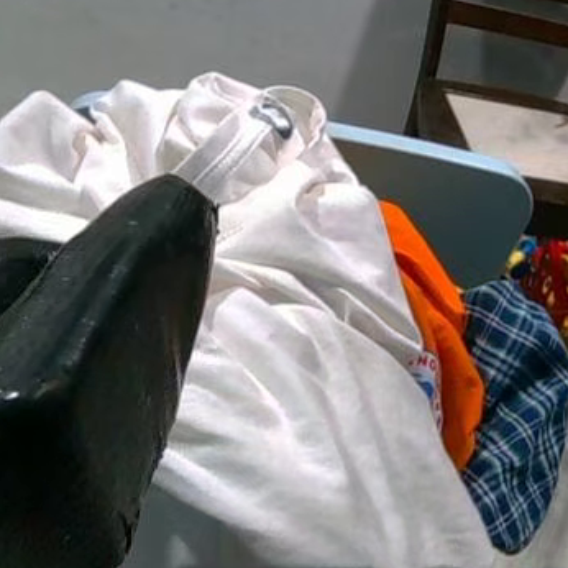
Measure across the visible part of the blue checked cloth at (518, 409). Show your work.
Actual span ~ 14.6 cm
Endpoints: (518, 288), (518, 549)
Span in the image = 549 - 288 = 261 px
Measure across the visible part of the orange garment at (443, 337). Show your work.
Actual span ~ 14.8 cm
Endpoints: (413, 224), (474, 449)
Span in the image = sqrt((474 - 413)**2 + (449 - 224)**2) = 233 px
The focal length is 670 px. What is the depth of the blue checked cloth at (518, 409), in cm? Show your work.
Distance from the camera = focal length * actual span / span in the image = 670 * 14.6 / 261 = 37.5 cm
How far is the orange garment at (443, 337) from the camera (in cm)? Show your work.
Distance from the camera = focal length * actual span / span in the image = 670 * 14.8 / 233 = 42.6 cm
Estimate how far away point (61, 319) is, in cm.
6.4
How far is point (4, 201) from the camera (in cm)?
30.2
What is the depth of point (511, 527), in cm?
34.2
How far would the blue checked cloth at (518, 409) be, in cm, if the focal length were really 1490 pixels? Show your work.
Distance from the camera = focal length * actual span / span in the image = 1490 * 14.6 / 261 = 83.3 cm
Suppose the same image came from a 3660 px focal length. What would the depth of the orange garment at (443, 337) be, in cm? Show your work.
Distance from the camera = focal length * actual span / span in the image = 3660 * 14.8 / 233 = 232.5 cm
